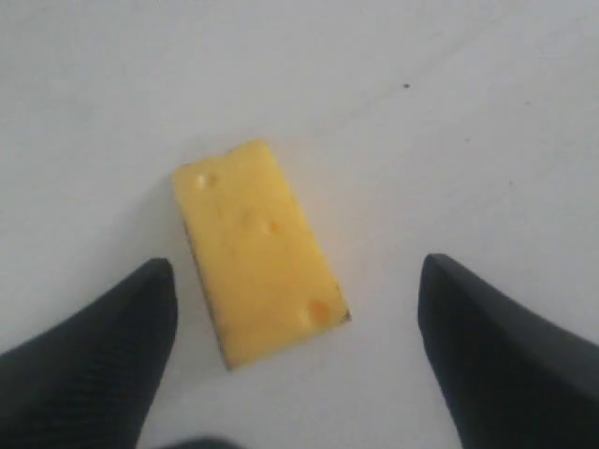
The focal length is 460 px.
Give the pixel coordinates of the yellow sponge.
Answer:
(259, 253)

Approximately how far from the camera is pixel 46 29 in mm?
158

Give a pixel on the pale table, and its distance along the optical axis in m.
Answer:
[448,111], 0.166 m

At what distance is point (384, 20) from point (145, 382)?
13.8 centimetres

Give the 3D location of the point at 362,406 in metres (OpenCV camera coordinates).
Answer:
(0.023, 0.072, 0.165)

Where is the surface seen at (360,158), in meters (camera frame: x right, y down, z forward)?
(0.023, -0.016, 0.164)

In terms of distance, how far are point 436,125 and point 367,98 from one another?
1.05 inches

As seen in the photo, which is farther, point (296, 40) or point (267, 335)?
point (296, 40)

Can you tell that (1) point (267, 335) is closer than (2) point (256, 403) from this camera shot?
Yes

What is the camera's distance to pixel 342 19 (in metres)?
0.165

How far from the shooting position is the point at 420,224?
0.542 feet

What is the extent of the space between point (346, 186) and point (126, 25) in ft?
0.309

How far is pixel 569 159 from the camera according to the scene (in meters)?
0.168

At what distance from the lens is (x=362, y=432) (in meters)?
0.165

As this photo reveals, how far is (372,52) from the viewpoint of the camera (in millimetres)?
165

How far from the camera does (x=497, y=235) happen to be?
0.166m

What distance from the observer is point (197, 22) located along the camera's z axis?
0.529 feet

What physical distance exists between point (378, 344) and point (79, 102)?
0.134m

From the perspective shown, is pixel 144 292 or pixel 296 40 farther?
pixel 296 40
